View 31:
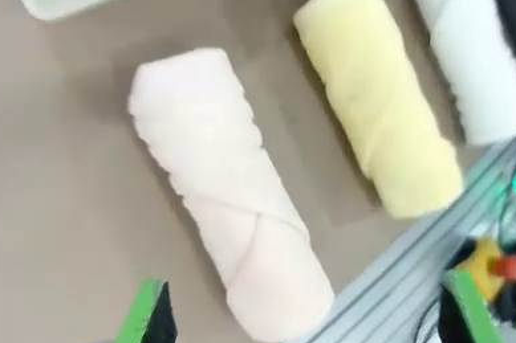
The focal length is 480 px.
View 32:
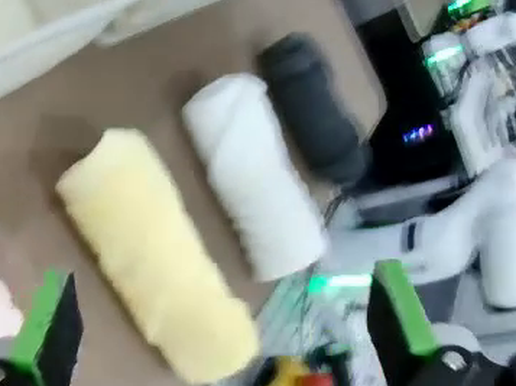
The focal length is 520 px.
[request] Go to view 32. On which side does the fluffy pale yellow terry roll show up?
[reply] left
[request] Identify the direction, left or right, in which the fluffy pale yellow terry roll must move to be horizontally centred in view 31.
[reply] left
